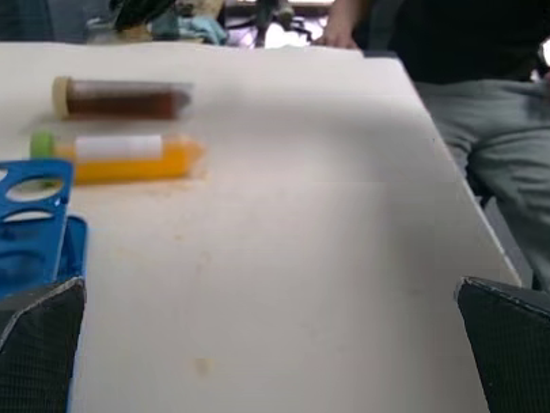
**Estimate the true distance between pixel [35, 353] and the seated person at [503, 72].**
1.175 m

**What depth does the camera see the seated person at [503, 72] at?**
1.111 m

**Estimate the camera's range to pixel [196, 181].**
0.364 m

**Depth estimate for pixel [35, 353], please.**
0.074 m

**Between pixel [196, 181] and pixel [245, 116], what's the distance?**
0.120 m

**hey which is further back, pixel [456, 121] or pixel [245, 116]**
Pixel [456, 121]

